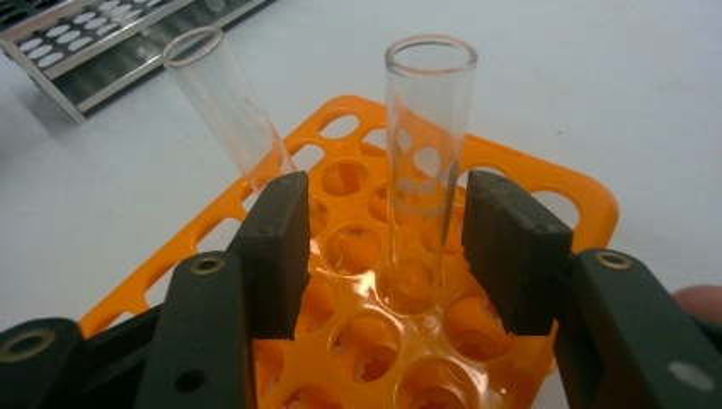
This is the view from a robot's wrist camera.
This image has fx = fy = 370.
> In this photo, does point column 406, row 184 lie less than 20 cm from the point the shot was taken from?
yes
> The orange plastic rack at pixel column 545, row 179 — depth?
12.3 cm
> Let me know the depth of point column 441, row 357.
9.5 cm
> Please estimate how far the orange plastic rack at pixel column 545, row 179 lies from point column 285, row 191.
8.7 cm
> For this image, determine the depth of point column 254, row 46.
31.9 cm
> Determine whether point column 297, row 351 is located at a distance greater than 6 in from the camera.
no
